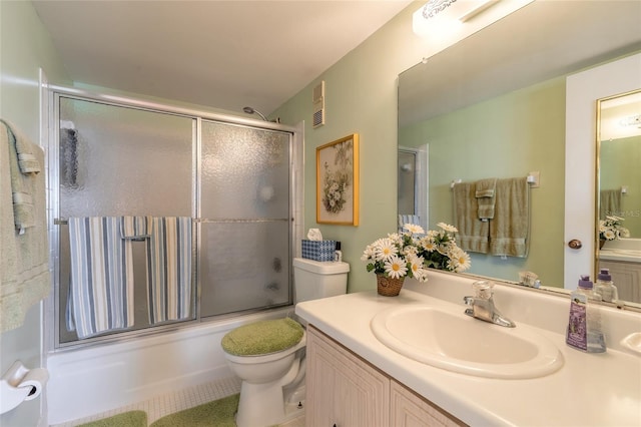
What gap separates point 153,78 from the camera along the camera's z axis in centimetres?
208

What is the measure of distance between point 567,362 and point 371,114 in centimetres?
132

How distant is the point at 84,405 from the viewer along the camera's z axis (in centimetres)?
156

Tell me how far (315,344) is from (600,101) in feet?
3.93

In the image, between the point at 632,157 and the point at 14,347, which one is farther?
the point at 14,347

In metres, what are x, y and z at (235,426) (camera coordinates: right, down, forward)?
(-0.46, 1.15, 1.49)

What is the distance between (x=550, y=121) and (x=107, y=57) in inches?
95.9

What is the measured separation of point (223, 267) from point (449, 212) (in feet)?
5.04

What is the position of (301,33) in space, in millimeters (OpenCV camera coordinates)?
(-104, -1009, 1552)

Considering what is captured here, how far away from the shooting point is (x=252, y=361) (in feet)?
4.54

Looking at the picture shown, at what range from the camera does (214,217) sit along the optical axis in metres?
1.96

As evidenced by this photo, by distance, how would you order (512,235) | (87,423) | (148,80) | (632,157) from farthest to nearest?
(148,80) → (87,423) → (512,235) → (632,157)

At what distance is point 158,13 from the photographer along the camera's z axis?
1.41 m

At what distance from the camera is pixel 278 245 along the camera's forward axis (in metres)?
2.23

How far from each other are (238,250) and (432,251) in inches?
54.3

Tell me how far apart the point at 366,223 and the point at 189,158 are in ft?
4.14

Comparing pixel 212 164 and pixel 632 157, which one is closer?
pixel 632 157

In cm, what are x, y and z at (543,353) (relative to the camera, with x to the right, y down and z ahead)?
(55, 35, 68)

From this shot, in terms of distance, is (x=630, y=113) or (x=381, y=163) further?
(x=381, y=163)

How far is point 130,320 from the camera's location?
1636mm

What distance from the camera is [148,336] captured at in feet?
5.70

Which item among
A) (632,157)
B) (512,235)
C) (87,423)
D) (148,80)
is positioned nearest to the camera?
(632,157)

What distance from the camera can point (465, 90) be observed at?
1.17 m
